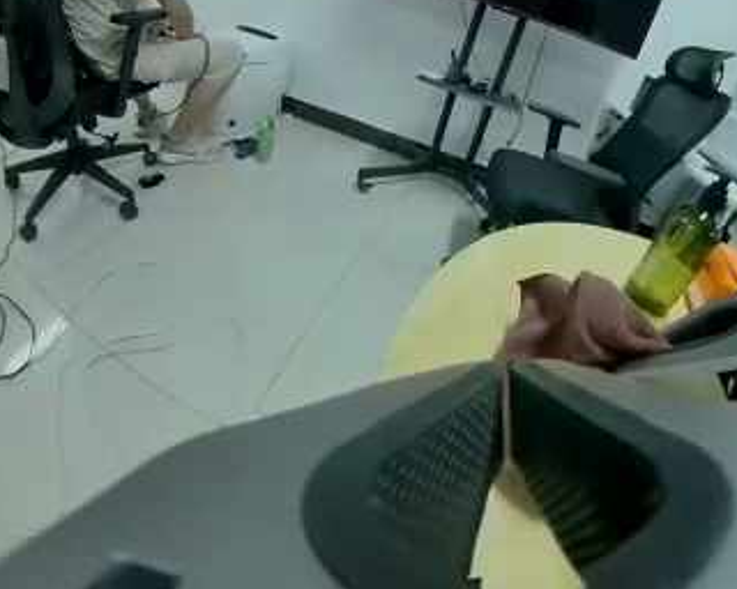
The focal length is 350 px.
camera depth of point (399,307) ... 155 centimetres
Euclidean point (452,159)–point (378,316) ... 147 centimetres
camera range to point (553,70) ... 169 centimetres
deeper of point (542,132) and point (452,159) ... point (452,159)
